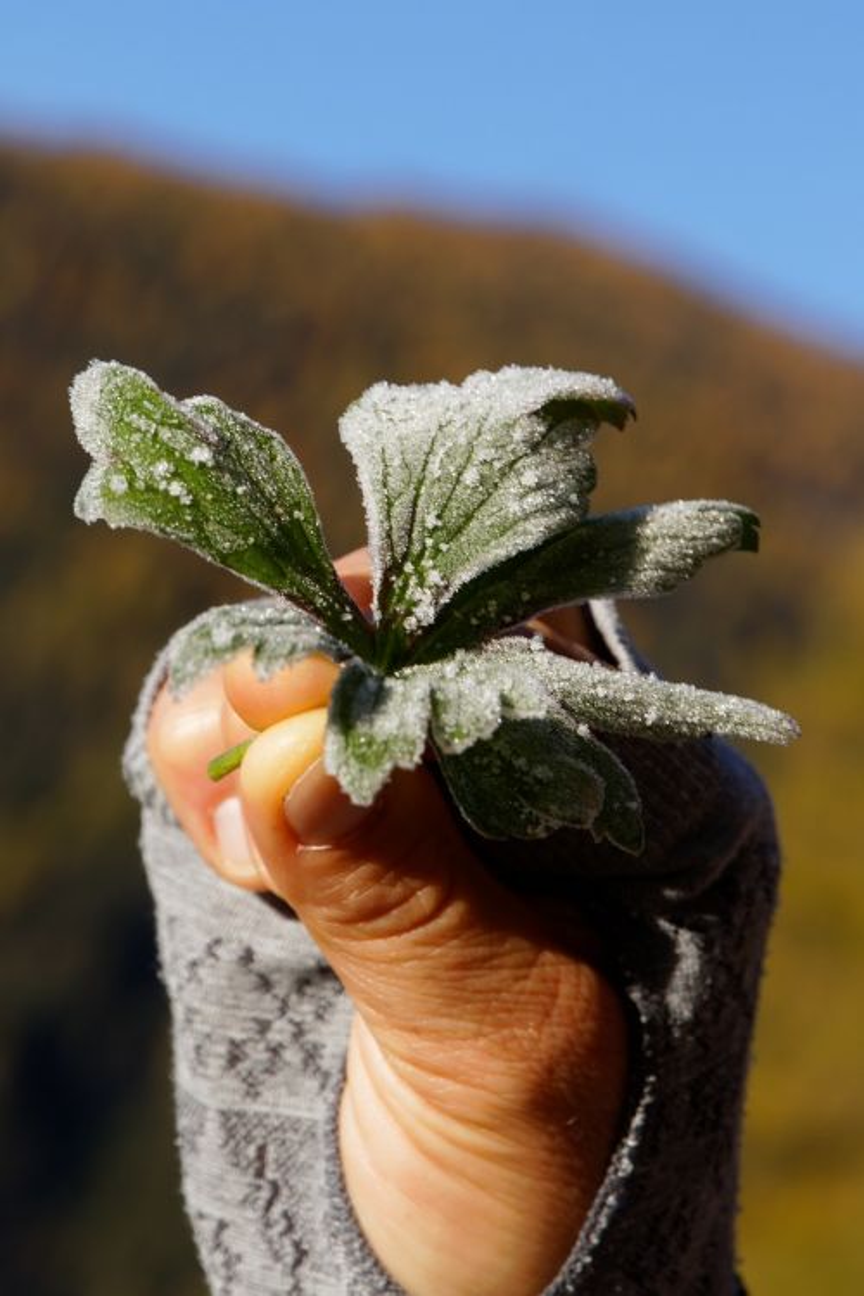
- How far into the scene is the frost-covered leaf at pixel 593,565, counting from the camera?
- 41.9 centimetres
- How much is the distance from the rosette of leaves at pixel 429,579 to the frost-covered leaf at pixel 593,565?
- 2.8 centimetres
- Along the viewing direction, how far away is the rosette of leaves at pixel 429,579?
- 41.1 centimetres
